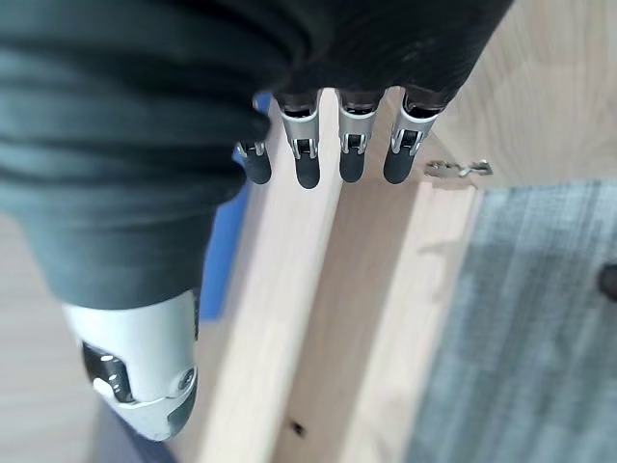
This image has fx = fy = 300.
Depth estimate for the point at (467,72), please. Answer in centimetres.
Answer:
8.1 cm
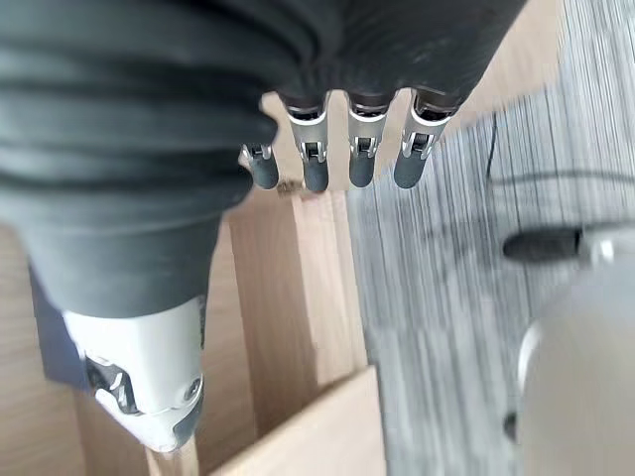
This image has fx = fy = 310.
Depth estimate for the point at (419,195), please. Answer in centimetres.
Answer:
66.2 cm
